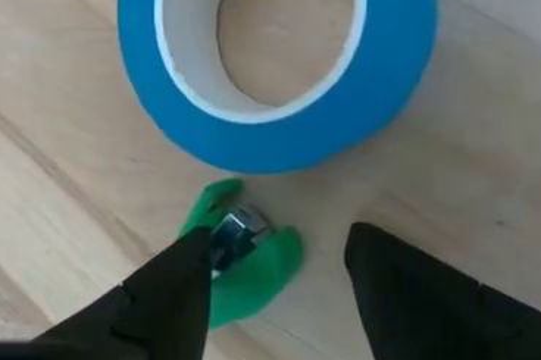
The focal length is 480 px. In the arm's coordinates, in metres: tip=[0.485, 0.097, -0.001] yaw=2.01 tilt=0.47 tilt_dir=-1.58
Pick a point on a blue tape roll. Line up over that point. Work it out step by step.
Blue tape roll: pixel (278, 27)
Spot straight below the gripper: (281, 243)
Error right in the image ≈ -0.003 m
Error up in the image ≈ 0.049 m
Image right, in the arm's axes = (cos(yaw), sin(yaw)) = (cos(2.01), sin(2.01)) = (-0.425, 0.905)
Image up, in the arm's axes = (-sin(yaw), cos(yaw)) = (-0.905, -0.425)
Move = error right × image right + error up × image up = -0.003 × (-0.425, 0.905) + 0.049 × (-0.905, -0.425) = (-0.043, -0.024) m
Target = tip + move = (0.485, 0.097) + (-0.043, -0.024) = (0.442, 0.073) m
Length of the move = √((-0.043)² + (-0.024)²) = 0.049 m
Already lined up (within 0.02 m)? 0.049 ≥ 0.02, so no
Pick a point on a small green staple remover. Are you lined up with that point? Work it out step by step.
Small green staple remover: pixel (241, 262)
Spot straight below the gripper: (281, 243)
Error right in the image ≈ -0.008 m
Error up in the image ≈ -0.004 m
Image right, in the arm's axes = (cos(yaw), sin(yaw)) = (cos(2.01), sin(2.01)) = (-0.425, 0.905)
Image up, in the arm's axes = (-sin(yaw), cos(yaw)) = (-0.905, -0.425)
Move = error right × image right + error up × image up = -0.008 × (-0.425, 0.905) + (-0.004) × (-0.905, -0.425) = (0.007, -0.006) m
Target = tip + move = (0.485, 0.097) + (0.007, -0.006) = (0.492, 0.091) m
Length of the move = √(0.007² + (-0.006)²) = 0.009 m
Lined up (within 0.02 m)? 0.009 < 0.02, so yes
